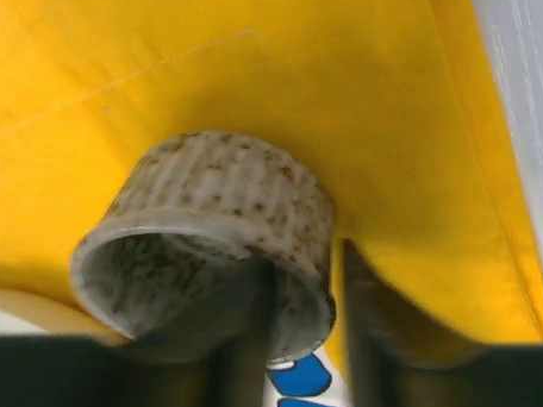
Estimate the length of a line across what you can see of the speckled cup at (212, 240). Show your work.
Physical size ≈ 5.8 cm
Edges: (100, 220), (330, 262)
Size in pixels = √((330 − 100)² + (262 − 220)²) = 234 px
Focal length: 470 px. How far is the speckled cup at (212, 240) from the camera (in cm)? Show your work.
Distance from the camera = focal length × physical size ÷ size in pixels = 470 × 5.8 ÷ 234 = 11.6 cm
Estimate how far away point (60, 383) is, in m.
0.032
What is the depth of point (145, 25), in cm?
12.9
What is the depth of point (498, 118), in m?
0.109
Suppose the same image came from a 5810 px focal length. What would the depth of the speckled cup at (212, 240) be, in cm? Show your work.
Distance from the camera = focal length × physical size ÷ size in pixels = 5810 × 5.8 ÷ 234 = 144.0 cm
